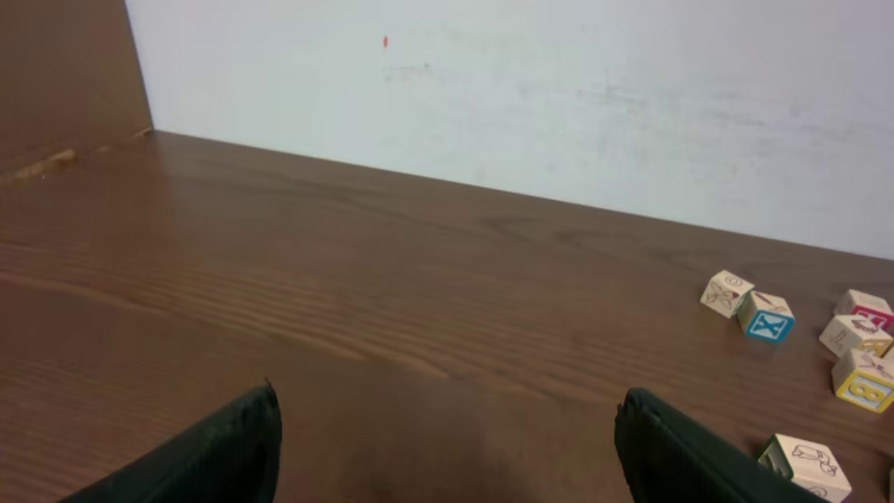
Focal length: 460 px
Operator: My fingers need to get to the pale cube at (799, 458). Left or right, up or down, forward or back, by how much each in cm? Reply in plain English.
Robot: Estimate: 20.5cm to the right, 15.1cm down and 11.2cm forward.
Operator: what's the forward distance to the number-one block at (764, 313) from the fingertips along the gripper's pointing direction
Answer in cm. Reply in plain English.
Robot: Estimated 25.7cm.
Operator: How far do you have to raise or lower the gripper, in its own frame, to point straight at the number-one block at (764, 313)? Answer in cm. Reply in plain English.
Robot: The up/down move of the end effector in its own frame that lines it up with the number-one block at (764, 313) is 14.7cm down.
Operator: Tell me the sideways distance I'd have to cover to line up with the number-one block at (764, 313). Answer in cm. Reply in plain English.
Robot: Around 27.3cm to the right.
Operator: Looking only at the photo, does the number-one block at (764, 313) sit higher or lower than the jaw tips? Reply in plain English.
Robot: In the photo, the number-one block at (764, 313) appears higher than the jaw tips.
